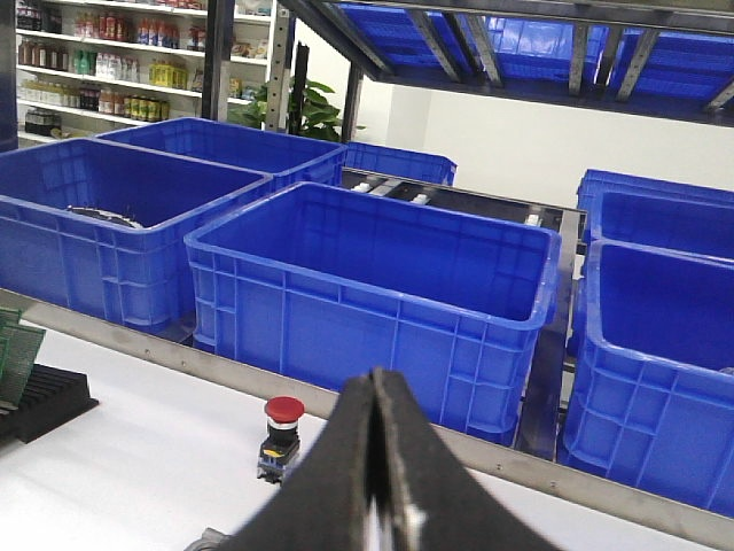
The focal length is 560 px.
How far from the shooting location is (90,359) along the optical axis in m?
0.687

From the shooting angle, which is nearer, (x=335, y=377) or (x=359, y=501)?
(x=359, y=501)

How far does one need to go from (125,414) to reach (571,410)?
0.457m

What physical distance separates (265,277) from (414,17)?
812 millimetres

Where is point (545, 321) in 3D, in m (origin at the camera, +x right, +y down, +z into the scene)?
(0.168, 0.056, 0.545)

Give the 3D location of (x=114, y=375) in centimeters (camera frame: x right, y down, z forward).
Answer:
(-30.2, 13.1, 66.2)

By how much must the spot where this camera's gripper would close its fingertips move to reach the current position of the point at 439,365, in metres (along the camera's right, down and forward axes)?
(0.068, 0.070, 0.447)

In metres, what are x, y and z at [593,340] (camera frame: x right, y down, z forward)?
(0.199, 0.069, 0.507)

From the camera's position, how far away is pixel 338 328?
0.596 metres

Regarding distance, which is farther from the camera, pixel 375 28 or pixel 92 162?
pixel 375 28

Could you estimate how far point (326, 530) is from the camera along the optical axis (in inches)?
2.56

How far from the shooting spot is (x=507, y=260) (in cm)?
76.7

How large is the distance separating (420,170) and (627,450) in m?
1.050

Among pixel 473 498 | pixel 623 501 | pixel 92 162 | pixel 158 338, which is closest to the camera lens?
pixel 473 498

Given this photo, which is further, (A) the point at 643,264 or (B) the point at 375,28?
(B) the point at 375,28

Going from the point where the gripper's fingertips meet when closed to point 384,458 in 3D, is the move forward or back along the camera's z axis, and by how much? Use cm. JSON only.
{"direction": "back", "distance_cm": 3.0}

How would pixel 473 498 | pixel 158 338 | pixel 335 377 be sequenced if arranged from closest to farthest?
pixel 473 498 → pixel 335 377 → pixel 158 338

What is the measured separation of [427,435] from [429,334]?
1.549 feet

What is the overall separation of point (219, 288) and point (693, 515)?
20.39 inches

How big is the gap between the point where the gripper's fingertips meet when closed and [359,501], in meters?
0.044

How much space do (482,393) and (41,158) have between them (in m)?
0.897

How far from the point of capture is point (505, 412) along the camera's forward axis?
0.560 meters

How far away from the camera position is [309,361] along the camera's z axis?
62.5 centimetres

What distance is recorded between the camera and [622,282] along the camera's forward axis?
2.349 ft

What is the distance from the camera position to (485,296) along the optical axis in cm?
79.5

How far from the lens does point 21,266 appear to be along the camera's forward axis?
2.522 feet

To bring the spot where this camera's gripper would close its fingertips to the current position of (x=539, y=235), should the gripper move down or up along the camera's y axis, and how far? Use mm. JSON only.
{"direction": "up", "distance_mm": 68}
